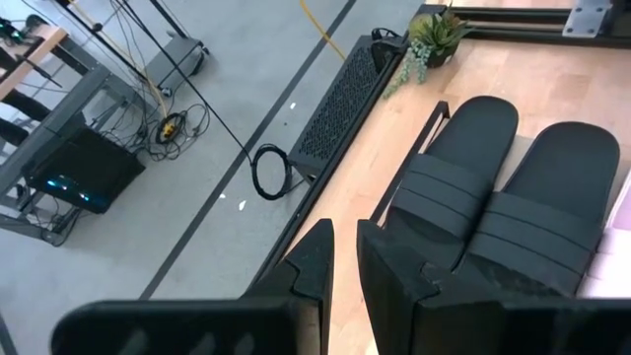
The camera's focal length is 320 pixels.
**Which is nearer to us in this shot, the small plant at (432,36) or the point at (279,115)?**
the small plant at (432,36)

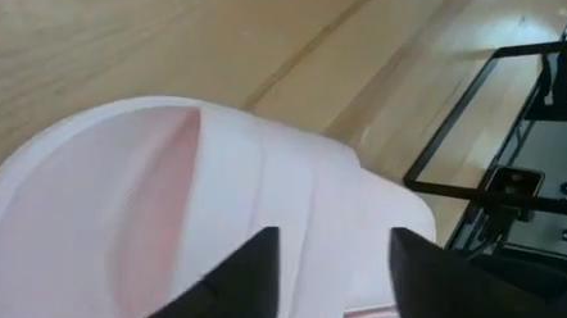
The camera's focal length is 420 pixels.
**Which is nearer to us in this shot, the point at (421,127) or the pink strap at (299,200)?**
the pink strap at (299,200)

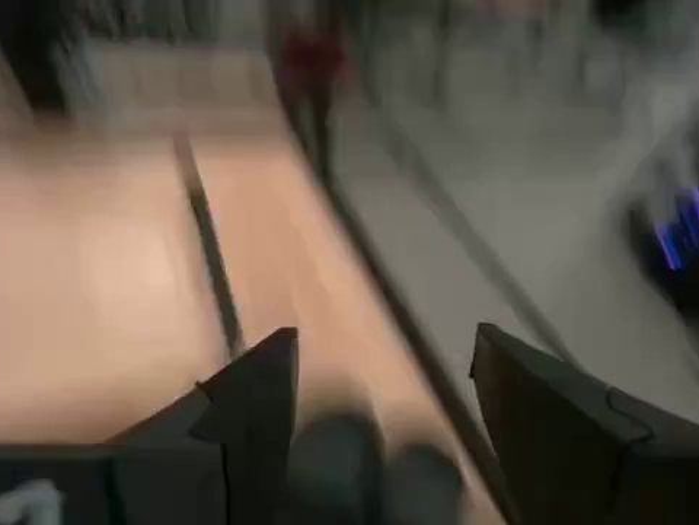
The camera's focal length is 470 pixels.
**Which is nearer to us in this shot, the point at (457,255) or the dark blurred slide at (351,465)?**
the dark blurred slide at (351,465)

